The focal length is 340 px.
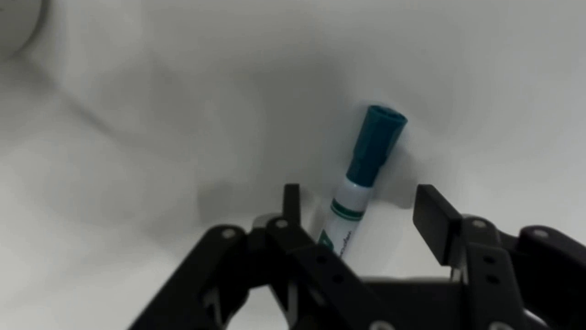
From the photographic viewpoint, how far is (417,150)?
162mm

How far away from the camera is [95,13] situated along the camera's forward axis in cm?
13.1

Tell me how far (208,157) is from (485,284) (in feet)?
0.399

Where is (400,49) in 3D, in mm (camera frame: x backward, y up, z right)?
(-142, 49, 44)

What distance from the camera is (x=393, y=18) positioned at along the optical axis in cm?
13.6

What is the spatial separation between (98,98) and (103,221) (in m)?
0.065

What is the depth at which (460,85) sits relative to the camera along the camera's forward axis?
0.149 meters

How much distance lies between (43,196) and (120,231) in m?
0.039

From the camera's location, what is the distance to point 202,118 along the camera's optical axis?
151mm

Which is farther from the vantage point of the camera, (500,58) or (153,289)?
(153,289)

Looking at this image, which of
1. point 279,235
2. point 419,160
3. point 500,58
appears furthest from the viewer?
point 419,160

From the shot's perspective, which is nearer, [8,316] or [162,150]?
[162,150]

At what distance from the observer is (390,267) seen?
7.65 inches

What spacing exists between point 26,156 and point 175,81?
0.264 ft

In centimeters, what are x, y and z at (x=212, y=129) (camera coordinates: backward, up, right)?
(-15.4, 1.7, -3.8)

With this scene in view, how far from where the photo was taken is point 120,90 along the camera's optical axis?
14.4cm

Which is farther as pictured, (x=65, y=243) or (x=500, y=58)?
(x=65, y=243)

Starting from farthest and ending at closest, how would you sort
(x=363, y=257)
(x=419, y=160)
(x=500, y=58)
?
(x=363, y=257) → (x=419, y=160) → (x=500, y=58)

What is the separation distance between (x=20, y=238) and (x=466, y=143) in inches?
9.09

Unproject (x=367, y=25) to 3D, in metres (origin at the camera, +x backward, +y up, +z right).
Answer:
(-0.137, 0.057, 0.029)

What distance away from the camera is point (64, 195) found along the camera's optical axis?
16.6 cm

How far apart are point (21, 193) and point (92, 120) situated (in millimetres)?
56

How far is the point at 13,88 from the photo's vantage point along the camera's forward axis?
0.142m
